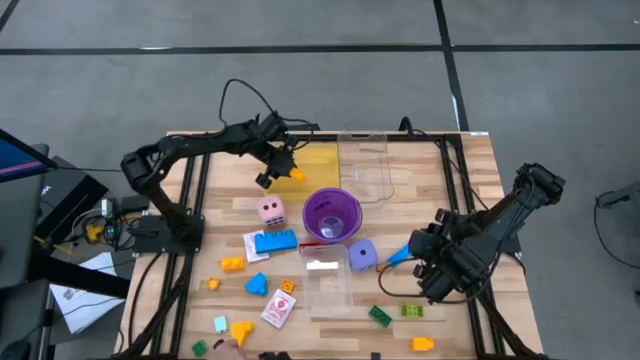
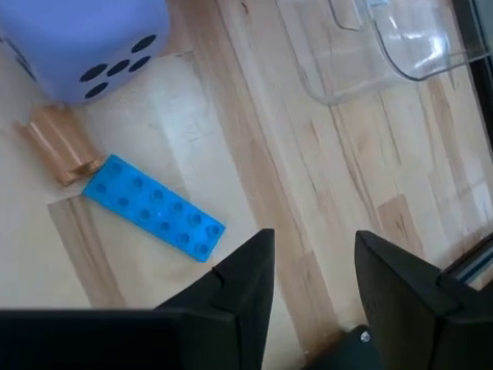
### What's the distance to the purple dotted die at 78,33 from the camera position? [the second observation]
About 16.0 centimetres

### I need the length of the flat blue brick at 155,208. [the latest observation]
About 9.7 centimetres

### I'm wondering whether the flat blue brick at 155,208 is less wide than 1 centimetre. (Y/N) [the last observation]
N

